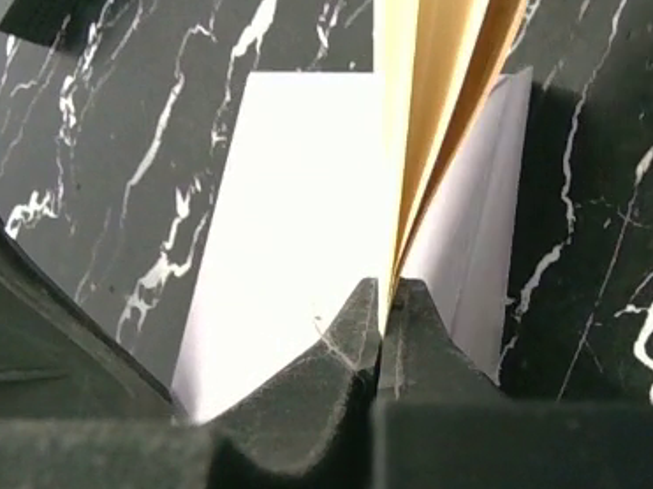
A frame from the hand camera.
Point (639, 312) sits 14.6 cm from the camera.
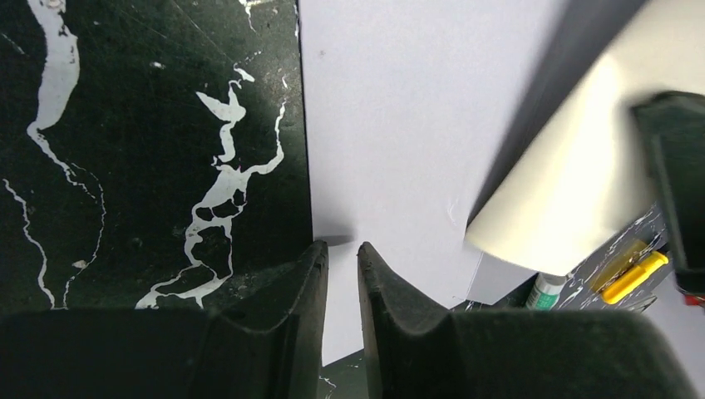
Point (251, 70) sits 9.6 cm from the camera.
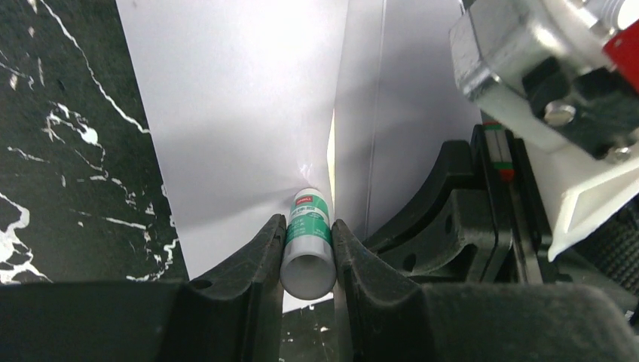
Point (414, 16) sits 15.7 cm from the camera.
